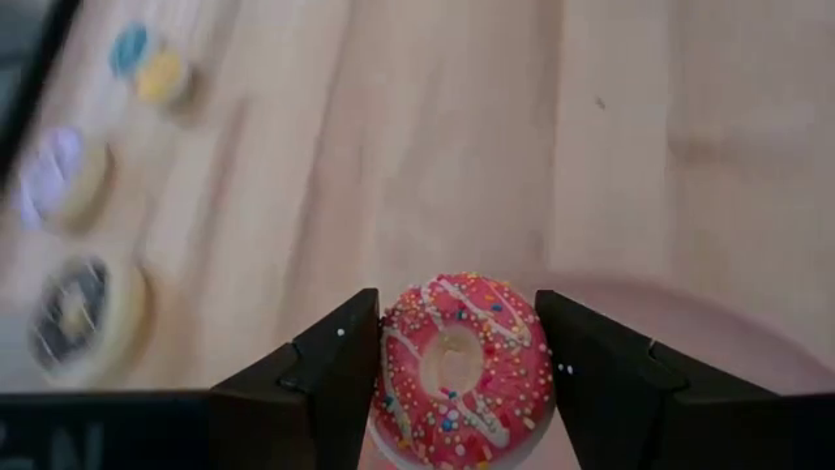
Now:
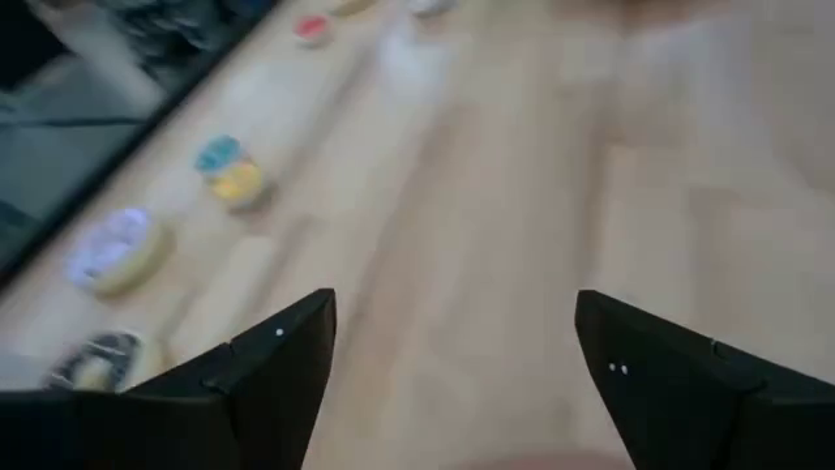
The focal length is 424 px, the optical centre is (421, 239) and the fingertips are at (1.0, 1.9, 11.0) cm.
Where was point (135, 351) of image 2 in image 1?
[107, 283]
